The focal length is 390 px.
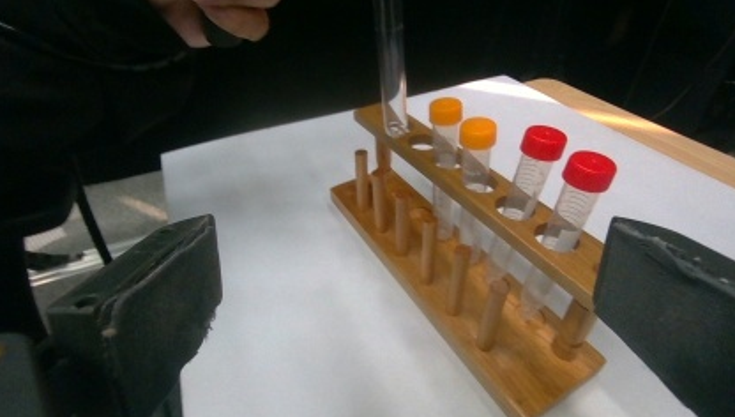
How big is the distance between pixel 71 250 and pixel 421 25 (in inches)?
53.32

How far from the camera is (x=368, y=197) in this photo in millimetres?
329

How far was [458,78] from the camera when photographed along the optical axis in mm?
1429

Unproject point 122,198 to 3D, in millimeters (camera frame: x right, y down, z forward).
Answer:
(-924, -37, 1441)

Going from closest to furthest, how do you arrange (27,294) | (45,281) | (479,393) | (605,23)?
1. (479,393)
2. (27,294)
3. (45,281)
4. (605,23)

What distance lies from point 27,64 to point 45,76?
0.01m

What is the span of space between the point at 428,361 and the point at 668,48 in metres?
1.44

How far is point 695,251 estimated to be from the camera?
6.6cm

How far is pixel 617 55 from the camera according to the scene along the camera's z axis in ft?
4.24

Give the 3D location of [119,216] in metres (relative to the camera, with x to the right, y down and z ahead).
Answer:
(-0.889, 0.028, 1.367)

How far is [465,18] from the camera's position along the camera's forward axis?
129.7 cm

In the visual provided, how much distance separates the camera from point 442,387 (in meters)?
0.23

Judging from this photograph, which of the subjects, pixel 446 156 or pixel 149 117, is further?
pixel 149 117

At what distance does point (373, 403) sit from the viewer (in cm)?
22.4

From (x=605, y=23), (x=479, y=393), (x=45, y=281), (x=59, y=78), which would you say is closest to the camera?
(x=479, y=393)

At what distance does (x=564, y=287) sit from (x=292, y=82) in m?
0.95

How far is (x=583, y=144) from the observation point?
43.6cm

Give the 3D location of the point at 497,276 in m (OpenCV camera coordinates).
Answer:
(0.087, 0.046, 0.258)

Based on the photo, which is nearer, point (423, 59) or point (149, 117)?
point (149, 117)

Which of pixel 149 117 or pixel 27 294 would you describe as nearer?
pixel 149 117

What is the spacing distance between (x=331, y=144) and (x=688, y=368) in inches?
16.43

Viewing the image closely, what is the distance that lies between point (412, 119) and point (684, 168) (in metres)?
0.30

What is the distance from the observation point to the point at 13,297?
328 mm
